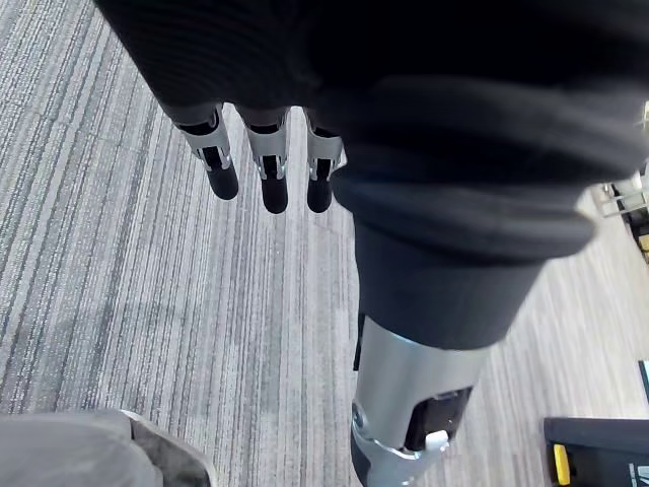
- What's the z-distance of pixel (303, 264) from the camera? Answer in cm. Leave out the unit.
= 56.3
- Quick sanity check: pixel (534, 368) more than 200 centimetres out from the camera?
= no
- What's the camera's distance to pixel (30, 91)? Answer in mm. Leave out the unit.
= 366
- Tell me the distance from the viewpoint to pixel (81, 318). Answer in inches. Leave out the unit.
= 13.4
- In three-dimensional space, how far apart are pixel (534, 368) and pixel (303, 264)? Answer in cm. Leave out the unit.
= 101.0
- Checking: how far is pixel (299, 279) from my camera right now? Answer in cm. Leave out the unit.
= 54.7
